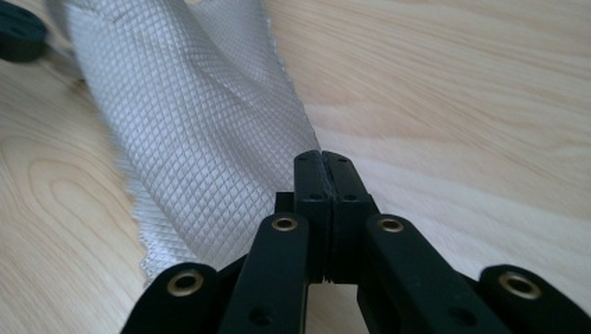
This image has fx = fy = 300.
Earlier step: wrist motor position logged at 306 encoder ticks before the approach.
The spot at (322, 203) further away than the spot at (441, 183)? no
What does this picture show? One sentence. A black gripper at the edge of a light grey textured cloth on a pale wood-grain surface.
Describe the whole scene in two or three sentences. A black gripper reaches in from the bottom of the frame, with its jaws together at the edge of a light grey cloth with a diamond-textured weave. The cloth lies on a pale wood-grain surface. Part of another dark object is visible at the top left.
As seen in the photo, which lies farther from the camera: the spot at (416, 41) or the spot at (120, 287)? The spot at (416, 41) is further away.
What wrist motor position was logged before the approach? The wrist motor position was logged at 306 encoder ticks.
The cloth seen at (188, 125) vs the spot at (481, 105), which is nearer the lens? The cloth seen at (188, 125) is nearer the lens.
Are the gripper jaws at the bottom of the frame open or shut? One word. Shut
